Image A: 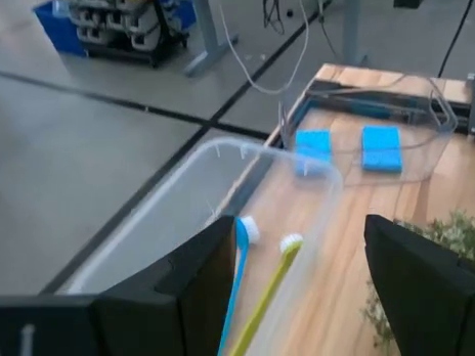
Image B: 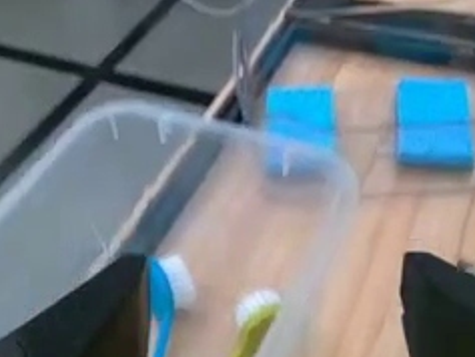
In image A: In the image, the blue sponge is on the right.
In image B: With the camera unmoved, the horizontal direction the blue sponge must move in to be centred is left.
